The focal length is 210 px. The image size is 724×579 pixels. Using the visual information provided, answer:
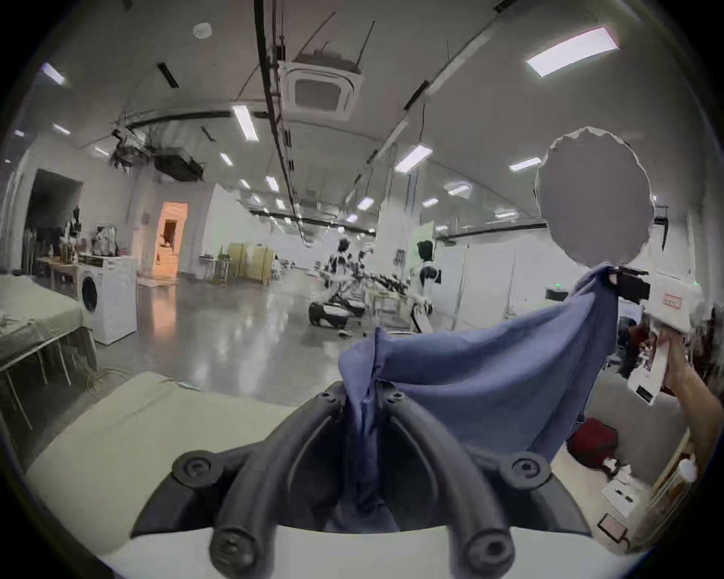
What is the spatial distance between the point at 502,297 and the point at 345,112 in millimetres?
3304

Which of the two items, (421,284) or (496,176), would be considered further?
(496,176)

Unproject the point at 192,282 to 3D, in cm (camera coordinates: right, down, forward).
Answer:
(-496.3, -23.7, 498.9)

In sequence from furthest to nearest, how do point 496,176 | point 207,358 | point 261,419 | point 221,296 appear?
point 496,176 → point 221,296 → point 207,358 → point 261,419

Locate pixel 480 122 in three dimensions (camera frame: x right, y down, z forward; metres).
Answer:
(2.762, -3.911, 3.461)

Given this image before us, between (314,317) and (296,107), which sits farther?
(314,317)

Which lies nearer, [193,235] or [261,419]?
[261,419]

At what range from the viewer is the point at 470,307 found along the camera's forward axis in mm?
2939

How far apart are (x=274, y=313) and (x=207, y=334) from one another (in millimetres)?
1742

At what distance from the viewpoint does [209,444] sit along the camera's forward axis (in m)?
0.431

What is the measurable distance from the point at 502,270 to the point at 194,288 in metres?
6.445

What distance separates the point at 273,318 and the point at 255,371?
1948mm

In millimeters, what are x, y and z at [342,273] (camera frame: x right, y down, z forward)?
(-330, -277, 3596)

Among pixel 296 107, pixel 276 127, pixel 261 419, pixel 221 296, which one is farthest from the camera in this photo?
pixel 221 296

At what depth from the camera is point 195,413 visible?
1.736 ft

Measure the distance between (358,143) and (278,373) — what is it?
6.440 meters

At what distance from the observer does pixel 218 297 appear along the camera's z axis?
421.3cm

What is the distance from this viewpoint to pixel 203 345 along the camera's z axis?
80.02 inches

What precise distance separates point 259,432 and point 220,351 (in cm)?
197.4

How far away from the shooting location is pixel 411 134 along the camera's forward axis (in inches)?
185.66

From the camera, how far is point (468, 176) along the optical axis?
19.739 ft

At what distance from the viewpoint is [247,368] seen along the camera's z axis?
188.5 centimetres

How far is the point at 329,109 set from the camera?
2.285 m
